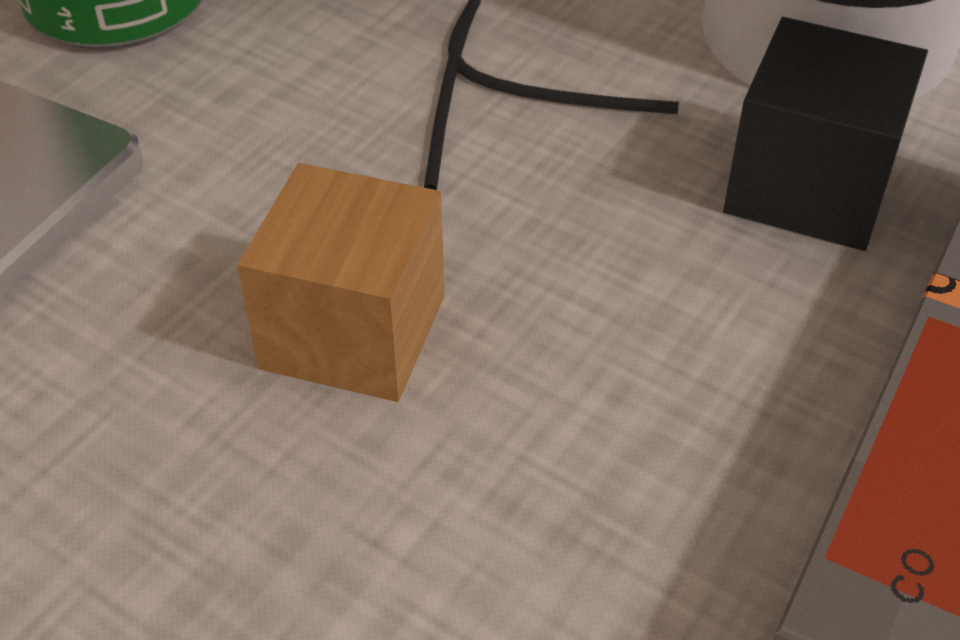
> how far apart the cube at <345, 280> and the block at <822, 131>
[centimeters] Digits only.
14.1
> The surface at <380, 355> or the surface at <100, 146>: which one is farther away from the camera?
surface at <100, 146>
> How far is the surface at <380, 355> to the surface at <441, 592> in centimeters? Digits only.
6.4
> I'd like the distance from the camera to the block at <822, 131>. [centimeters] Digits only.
35.9
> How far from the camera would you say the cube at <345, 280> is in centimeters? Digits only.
31.9
